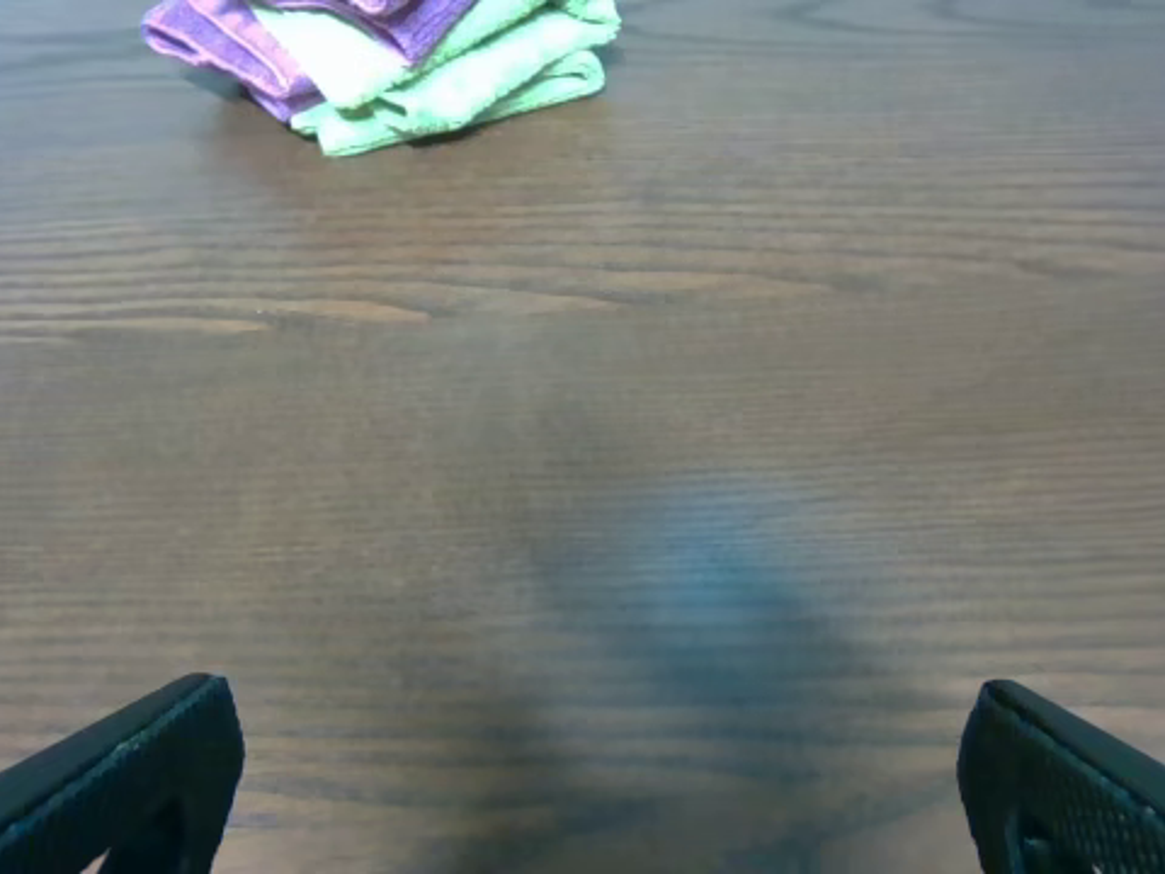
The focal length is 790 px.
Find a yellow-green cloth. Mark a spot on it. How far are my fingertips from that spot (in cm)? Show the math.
Where the fingertips would meet: at (583, 717), depth ≈ 9.5 cm
Yellow-green cloth: at (428, 110), depth ≈ 37.3 cm
Ahead = object depth - fingertip depth = 37.3 - 9.5 = 27.8 cm
Right of the fingertips ≈ -7.7 cm
Down from the fingertips ≈ -18.9 cm
Distance = √(ahead² + right² + down²) = √(27.8² + (-7.7)² + (-18.9)²) = 34.5 cm
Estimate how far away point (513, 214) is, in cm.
35.1
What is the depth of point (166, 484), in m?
0.261
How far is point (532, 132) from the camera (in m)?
0.394
